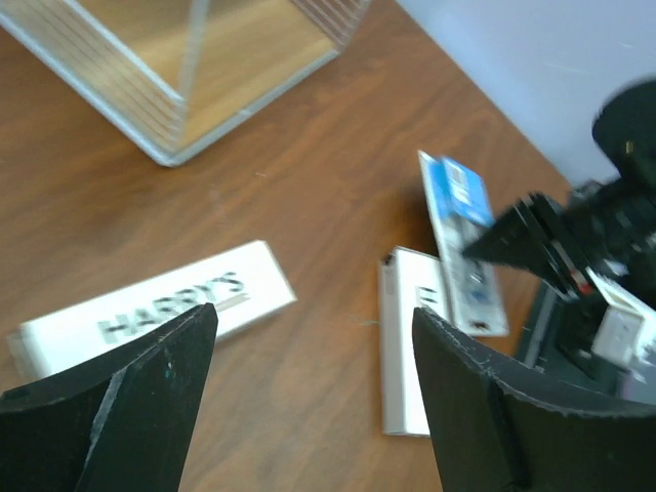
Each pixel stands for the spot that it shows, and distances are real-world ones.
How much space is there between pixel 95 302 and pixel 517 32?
2.337 ft

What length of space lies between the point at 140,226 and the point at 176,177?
57 mm

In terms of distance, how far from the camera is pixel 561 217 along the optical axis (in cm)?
34.1

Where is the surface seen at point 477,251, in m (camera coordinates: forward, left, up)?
(0.405, -0.145, -0.002)

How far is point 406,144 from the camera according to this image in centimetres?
52.1

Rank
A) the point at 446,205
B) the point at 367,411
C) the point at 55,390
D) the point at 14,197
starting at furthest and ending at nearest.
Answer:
the point at 446,205
the point at 367,411
the point at 14,197
the point at 55,390

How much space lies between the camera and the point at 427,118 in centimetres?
56.7

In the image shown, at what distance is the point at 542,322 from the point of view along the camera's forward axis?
50.2 centimetres

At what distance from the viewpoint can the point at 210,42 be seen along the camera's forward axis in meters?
0.414

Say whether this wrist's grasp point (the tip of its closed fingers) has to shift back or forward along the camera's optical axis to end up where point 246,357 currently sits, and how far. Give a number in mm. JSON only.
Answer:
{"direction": "forward", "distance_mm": 167}

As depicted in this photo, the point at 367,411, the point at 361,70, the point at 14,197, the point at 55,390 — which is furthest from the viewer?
the point at 361,70

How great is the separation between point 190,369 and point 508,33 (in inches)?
29.10

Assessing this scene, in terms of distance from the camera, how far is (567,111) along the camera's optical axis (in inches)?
26.43

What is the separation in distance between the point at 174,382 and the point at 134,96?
324mm

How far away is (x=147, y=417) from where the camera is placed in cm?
9.3

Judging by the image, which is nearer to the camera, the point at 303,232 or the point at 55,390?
the point at 55,390

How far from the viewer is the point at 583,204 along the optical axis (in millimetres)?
332

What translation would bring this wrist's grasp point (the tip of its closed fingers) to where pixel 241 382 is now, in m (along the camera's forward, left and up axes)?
(0.158, 0.063, -0.078)

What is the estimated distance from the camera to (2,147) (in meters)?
0.293

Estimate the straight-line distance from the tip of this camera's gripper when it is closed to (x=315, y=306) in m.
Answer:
0.216

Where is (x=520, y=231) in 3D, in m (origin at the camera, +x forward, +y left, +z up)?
(0.369, -0.172, 0.017)

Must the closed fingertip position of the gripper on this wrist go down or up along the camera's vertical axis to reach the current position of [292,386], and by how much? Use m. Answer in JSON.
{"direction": "down", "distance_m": 0.087}

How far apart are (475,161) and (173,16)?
0.423m

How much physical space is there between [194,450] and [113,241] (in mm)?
165

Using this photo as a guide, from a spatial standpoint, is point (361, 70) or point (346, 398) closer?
point (346, 398)

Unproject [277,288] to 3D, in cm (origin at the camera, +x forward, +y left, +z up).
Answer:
(31.4, 4.5, -3.1)
